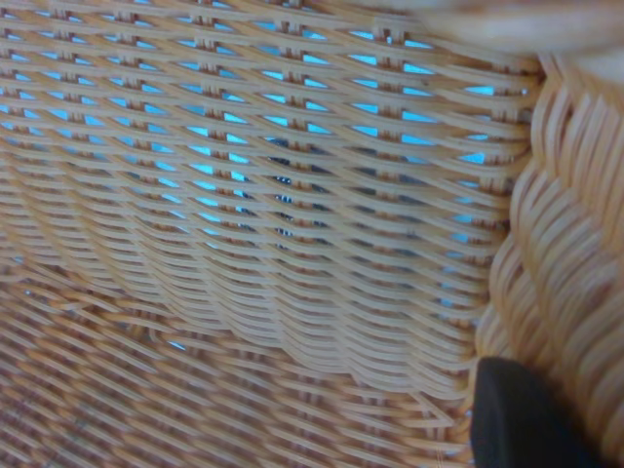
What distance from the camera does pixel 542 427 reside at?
0.095m

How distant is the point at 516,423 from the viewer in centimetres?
9.6

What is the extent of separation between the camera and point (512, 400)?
0.103 m

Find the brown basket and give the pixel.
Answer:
(244, 195)
